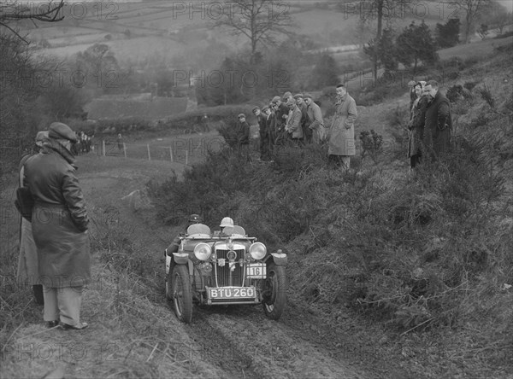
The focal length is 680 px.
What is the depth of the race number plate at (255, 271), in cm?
911.7
